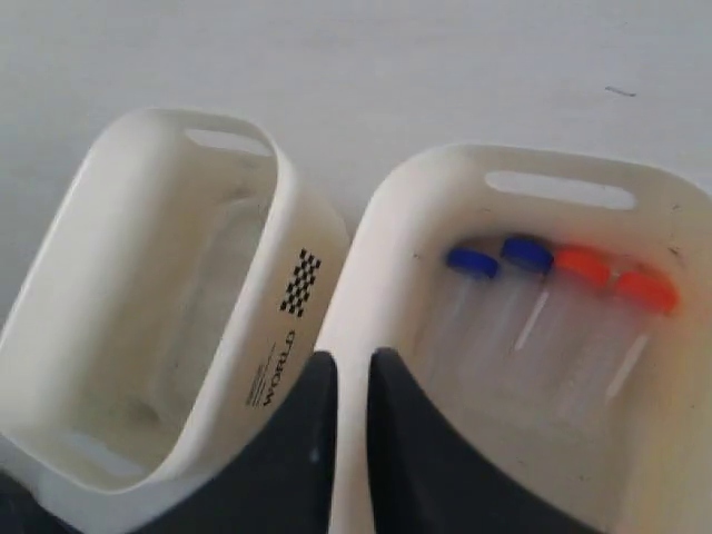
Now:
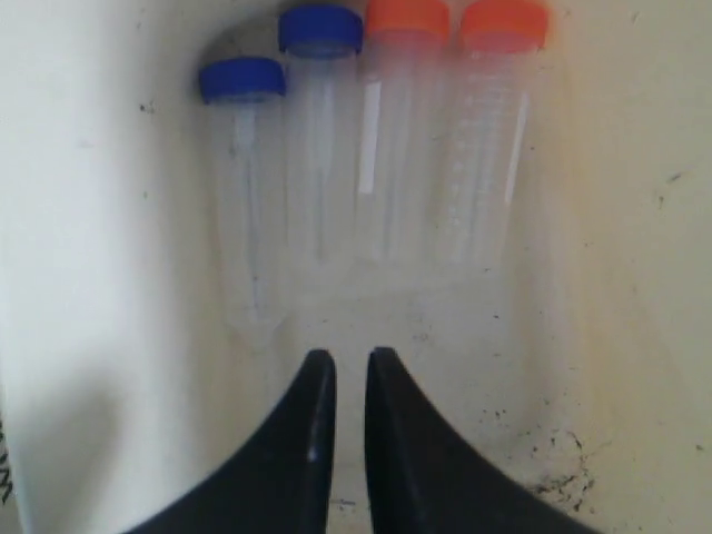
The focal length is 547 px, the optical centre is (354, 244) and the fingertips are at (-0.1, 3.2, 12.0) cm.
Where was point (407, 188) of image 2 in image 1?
[544, 358]
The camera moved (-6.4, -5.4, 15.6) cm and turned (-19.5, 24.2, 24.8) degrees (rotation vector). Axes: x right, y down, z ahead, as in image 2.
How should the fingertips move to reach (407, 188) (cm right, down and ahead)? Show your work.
Match in image 1: (544, 358)
Lens distortion: small
Without the rotation = (544, 358) rotated by (19.5, -24.2, -24.8) degrees = (299, 135)
Parallax in x = 299 - 407 = -108 px
Pixels from centre = 299 - 354 = -55 px
Depth = (focal length * move right - pixels from centre * move ahead) / parallax = (547 * (-6.4) - (-55) * 15.6) / (-108) = (-3500.8 - (-858)) / (-108) = -2642.8 / (-108) = 24.5 cm
Right of the camera = (x - centre x) * depth / focal length = (407 - 354) * 24.5 / 547 = 2.4 cm
Down from the camera = (y - centre y) * depth / focal length = (188 - 244) * 24.5 / 547 = -2.5 cm
From the fingertips = (right, down, depth) - fingertips = (2.4, -2.5, 24.5) - (-0.1, 3.2, 12.0) = (2.5, -5.7, 12.5) cm
Would the fingertips close on that exact spot? no
